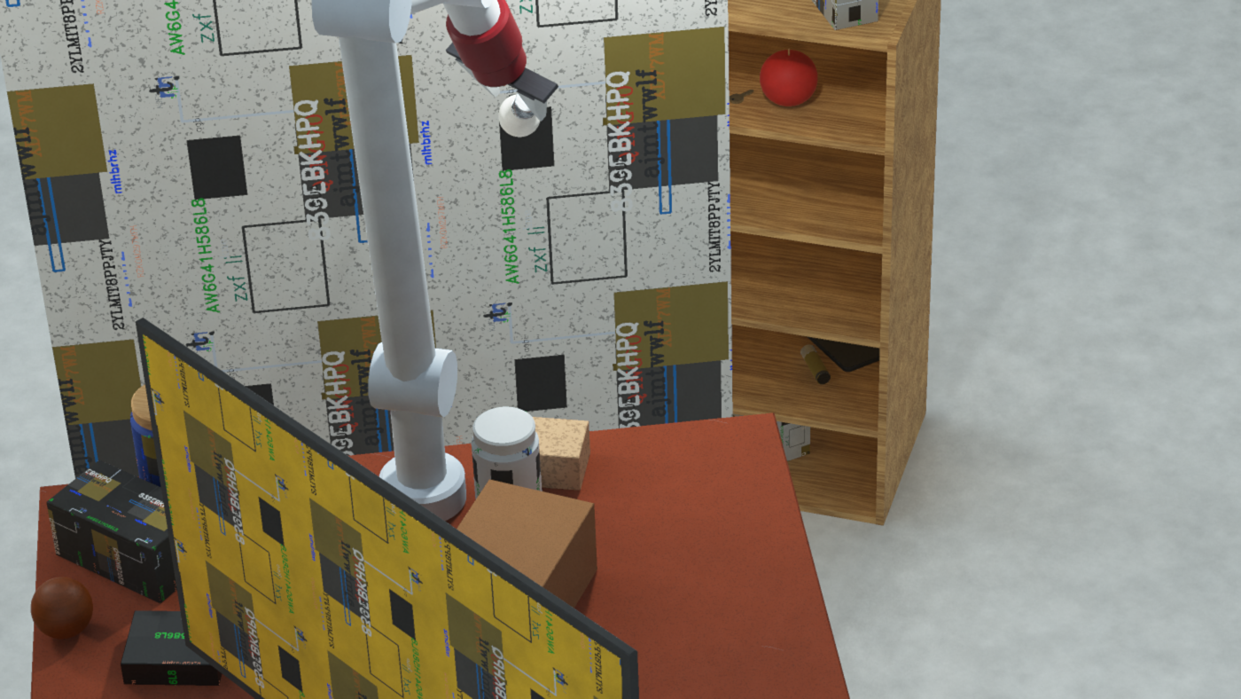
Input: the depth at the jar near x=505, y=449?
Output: Looks like 2.89 m.
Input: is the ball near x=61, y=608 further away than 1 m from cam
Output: yes
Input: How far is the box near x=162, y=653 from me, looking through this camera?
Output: 2.78 m or so.
